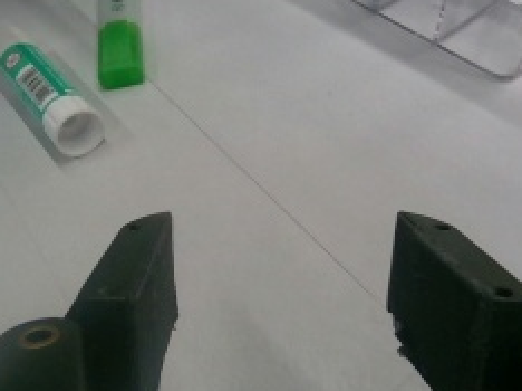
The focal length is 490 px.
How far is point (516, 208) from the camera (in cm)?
19.2
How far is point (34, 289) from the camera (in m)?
0.194
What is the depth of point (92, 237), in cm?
20.5
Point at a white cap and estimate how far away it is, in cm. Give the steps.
Pixel: (72, 119)
Opposite edges: (50, 105), (93, 148)
Apparent span = sqrt((93 - 50)**2 + (148 - 105)**2) = 61 px
True span ~ 2.7 cm
Depth = focal length * true span / apparent span = 490 * 2.7 / 61 = 21.7 cm
